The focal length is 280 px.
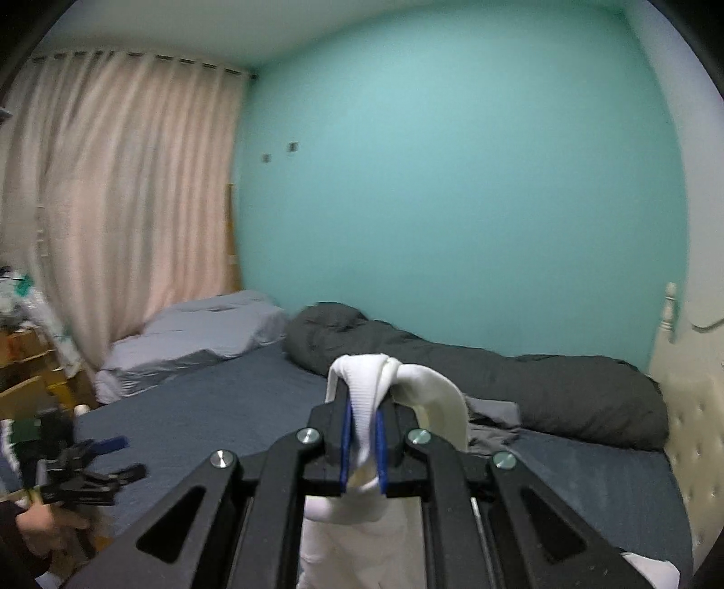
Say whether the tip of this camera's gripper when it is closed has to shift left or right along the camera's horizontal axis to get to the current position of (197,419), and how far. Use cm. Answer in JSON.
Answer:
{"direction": "left", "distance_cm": 58.2}

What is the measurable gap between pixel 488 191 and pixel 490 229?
0.17 m

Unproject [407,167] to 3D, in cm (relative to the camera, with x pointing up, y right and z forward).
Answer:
(70.6, 22.2, 124.6)

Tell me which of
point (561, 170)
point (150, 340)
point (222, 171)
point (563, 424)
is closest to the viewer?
point (563, 424)

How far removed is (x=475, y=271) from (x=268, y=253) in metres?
1.40

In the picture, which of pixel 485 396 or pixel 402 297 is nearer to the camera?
pixel 485 396

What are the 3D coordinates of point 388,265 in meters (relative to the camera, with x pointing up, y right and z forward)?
(0.227, 0.132, 1.413)

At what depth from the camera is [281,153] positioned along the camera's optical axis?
1663 mm

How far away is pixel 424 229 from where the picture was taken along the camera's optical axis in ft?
4.18

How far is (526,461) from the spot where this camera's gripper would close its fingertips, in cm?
86.1

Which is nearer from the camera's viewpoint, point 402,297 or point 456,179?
point 456,179

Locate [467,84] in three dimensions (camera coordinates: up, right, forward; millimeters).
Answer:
(1098, 513, 958)

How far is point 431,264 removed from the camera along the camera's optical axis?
4.233 ft

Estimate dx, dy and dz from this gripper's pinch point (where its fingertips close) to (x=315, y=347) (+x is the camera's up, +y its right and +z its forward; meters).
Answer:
(-0.132, -0.208, 1.086)

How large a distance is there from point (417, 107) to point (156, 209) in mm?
1685

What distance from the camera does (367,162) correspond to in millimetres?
1352

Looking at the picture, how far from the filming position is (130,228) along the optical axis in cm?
121.3

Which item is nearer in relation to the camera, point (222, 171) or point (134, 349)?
point (134, 349)

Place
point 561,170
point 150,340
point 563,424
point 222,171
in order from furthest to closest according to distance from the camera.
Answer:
point 222,171
point 150,340
point 561,170
point 563,424

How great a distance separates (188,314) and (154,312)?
0.35 m

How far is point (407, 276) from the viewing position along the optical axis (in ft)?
4.48

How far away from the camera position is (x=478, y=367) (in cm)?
100.5

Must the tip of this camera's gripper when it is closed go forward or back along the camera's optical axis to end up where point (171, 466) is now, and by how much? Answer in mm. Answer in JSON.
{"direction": "forward", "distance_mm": 446}

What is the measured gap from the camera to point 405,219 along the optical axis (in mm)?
1311

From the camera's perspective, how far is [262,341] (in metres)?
1.46

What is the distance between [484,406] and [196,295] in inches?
75.08

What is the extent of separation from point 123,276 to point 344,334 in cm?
140.5
